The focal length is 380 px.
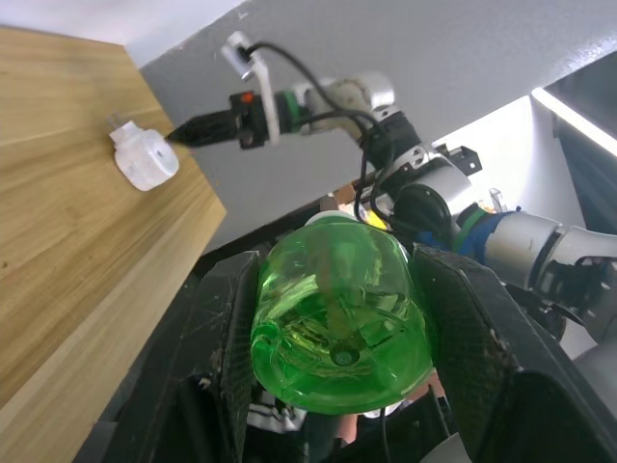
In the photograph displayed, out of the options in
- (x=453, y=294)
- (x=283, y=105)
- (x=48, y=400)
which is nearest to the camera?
(x=453, y=294)

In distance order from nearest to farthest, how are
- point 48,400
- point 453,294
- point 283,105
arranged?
point 453,294
point 48,400
point 283,105

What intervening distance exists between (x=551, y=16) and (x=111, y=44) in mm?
836

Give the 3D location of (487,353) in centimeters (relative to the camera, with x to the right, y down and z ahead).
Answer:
(3.0, 2.0, 6.2)

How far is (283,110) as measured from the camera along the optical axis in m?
0.39

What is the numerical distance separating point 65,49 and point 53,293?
0.31 meters

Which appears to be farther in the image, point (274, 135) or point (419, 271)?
point (274, 135)

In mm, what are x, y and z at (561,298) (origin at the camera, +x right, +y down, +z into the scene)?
(189, 51, 280)

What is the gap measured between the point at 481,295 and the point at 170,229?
41.8 cm

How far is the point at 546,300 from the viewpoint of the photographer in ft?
0.95

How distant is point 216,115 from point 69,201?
16.3 centimetres

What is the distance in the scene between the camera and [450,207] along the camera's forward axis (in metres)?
0.34

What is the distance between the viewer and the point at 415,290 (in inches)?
3.33

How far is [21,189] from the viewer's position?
0.938 feet

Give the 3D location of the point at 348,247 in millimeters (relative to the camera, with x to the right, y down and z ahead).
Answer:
(10, 4, 90)

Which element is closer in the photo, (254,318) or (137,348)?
(254,318)

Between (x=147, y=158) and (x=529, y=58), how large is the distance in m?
0.83

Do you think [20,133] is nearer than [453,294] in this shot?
No

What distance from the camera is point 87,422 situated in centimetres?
25.0

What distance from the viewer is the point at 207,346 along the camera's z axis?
61mm

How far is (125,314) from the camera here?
317 mm

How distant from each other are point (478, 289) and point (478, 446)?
0.03 meters

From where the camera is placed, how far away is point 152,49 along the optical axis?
0.61 metres
